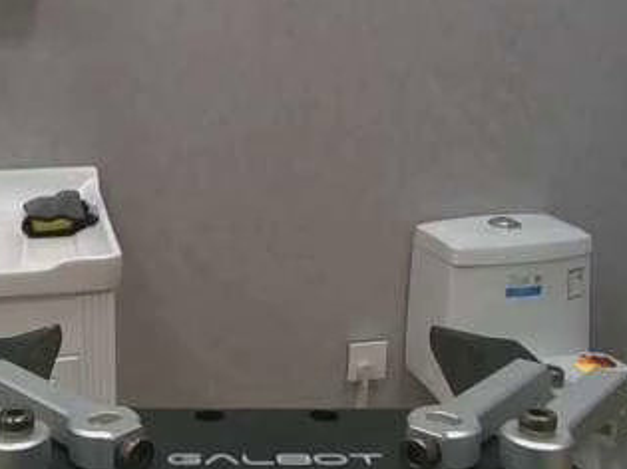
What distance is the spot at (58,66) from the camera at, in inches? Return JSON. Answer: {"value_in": 54.1}
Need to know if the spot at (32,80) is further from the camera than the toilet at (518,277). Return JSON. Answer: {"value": false}
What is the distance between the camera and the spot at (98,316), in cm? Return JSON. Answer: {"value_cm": 105.2}
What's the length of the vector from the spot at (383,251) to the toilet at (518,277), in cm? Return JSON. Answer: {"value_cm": 27.8}
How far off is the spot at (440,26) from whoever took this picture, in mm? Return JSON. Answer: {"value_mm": 1614}
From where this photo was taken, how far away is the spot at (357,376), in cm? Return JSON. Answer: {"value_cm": 175.3}
